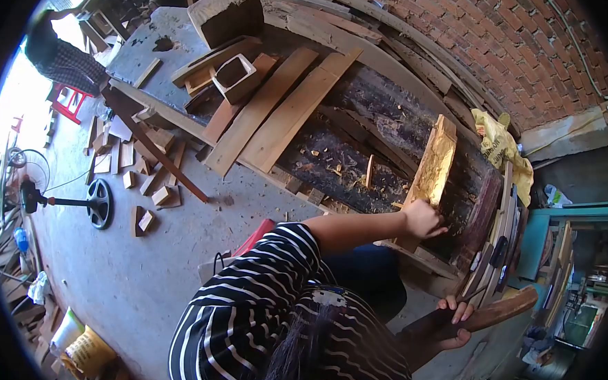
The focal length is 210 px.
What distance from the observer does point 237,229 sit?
3.755 ft

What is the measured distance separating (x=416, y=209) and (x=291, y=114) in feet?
1.21

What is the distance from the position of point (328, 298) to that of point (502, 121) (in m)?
1.62

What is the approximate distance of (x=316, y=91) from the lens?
50.6cm

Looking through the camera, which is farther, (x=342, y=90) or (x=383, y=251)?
(x=383, y=251)

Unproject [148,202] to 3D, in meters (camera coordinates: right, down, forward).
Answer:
(-0.992, 0.082, 1.090)

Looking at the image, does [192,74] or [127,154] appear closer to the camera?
[192,74]

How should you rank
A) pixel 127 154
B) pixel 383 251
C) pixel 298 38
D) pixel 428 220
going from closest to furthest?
pixel 428 220 < pixel 298 38 < pixel 383 251 < pixel 127 154

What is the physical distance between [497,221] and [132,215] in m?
1.88

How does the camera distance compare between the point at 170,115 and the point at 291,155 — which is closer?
the point at 291,155

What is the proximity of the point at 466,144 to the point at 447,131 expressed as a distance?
134mm

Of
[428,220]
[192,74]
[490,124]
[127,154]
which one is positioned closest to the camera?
[428,220]

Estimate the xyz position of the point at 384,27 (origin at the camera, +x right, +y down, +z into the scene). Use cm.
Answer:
(47.9, -99.1, 94.3)

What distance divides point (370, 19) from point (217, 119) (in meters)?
1.17

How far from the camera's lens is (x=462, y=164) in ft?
1.73

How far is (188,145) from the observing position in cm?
114.0

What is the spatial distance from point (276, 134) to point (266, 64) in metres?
0.21

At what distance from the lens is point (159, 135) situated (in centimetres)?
105.2

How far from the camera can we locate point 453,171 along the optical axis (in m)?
0.53

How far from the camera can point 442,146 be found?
500mm

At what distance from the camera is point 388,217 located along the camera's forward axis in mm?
399

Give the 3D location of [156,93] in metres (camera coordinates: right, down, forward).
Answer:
(-0.468, -0.302, 0.498)

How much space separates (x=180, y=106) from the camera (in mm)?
501
